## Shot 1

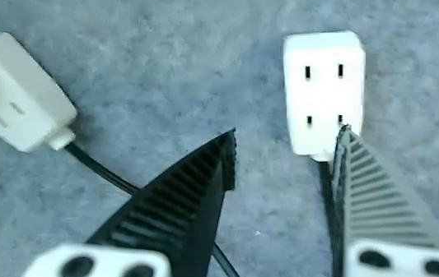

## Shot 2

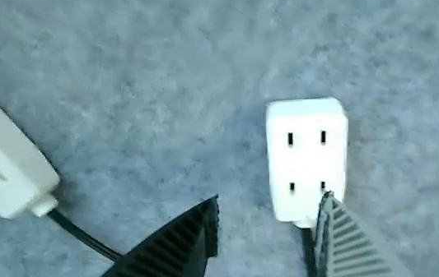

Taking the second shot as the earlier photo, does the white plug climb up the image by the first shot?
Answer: yes
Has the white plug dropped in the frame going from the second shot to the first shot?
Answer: no
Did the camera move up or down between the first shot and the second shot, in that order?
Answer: up
